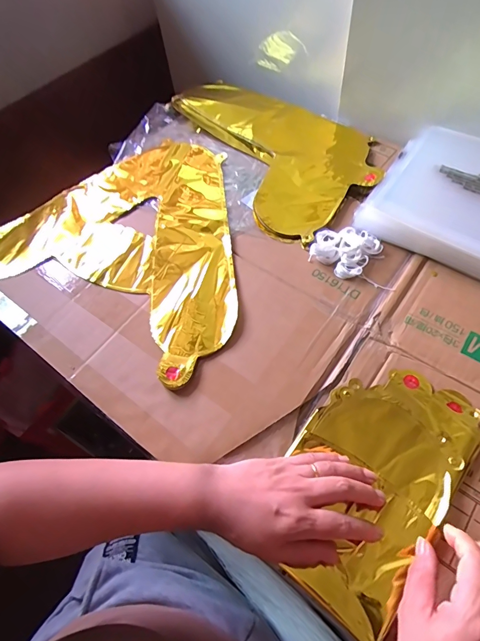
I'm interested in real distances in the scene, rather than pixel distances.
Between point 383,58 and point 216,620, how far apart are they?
74.8 centimetres

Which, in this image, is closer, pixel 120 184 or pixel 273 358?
pixel 273 358

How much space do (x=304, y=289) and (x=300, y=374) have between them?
0.373ft

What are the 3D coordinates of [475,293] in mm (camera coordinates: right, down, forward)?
(278, -32, 454)

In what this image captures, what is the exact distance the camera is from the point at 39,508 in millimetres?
308

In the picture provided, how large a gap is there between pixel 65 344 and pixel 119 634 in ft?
0.981

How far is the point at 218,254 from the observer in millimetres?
509

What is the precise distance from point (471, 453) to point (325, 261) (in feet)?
0.861

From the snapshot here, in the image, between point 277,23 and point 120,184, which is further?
point 277,23

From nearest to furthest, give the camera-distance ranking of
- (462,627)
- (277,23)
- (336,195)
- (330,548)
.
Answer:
1. (462,627)
2. (330,548)
3. (336,195)
4. (277,23)

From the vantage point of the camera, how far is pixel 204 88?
0.788 meters

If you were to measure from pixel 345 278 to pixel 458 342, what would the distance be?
0.144 meters

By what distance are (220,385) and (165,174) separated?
15.19 inches

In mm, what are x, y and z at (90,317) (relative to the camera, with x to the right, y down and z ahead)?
(-186, -3, 478)

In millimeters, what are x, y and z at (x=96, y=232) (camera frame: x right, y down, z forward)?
(-211, -129, 565)

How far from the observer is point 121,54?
837mm

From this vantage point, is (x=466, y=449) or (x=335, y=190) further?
(x=335, y=190)

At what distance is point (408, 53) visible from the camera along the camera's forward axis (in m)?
0.548

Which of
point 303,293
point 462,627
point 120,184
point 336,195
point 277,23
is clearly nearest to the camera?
point 462,627

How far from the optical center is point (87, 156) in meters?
0.941

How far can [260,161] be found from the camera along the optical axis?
2.028ft

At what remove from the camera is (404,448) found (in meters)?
0.370

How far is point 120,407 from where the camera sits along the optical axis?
16.53 inches
